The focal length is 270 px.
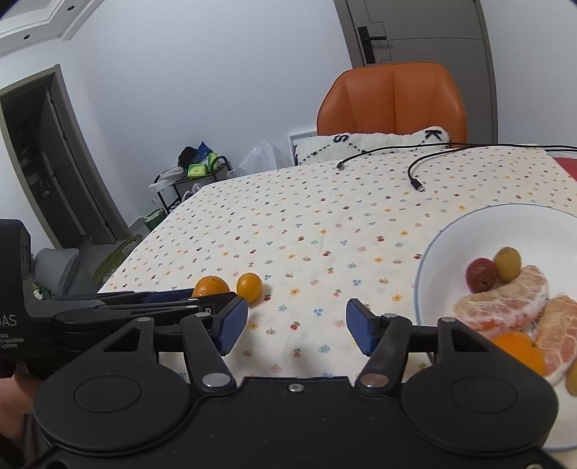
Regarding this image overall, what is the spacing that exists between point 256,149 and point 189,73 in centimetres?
79.2

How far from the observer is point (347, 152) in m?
0.72

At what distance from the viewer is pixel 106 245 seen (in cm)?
252.2

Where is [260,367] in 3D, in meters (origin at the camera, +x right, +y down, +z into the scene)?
(-0.026, 0.093, 0.179)

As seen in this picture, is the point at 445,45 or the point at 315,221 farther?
the point at 445,45

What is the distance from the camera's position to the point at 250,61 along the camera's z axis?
141.7 cm

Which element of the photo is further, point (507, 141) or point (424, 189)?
point (507, 141)

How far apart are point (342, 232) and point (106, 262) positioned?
104.49 inches

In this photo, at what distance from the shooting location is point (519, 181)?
0.27m

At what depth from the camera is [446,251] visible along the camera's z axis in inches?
7.01

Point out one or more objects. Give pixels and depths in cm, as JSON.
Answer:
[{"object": "white bowl", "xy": [451, 231], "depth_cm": 18.5}, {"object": "red fruit", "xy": [480, 275], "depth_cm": 15.7}]

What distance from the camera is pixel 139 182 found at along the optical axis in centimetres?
222.1

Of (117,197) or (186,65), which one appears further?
(117,197)

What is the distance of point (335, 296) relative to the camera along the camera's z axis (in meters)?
0.22

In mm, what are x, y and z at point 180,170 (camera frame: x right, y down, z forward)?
(-857, -503, 1823)

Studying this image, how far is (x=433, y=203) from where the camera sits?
281 mm

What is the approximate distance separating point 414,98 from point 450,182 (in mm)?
503

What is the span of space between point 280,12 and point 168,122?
1.18 metres
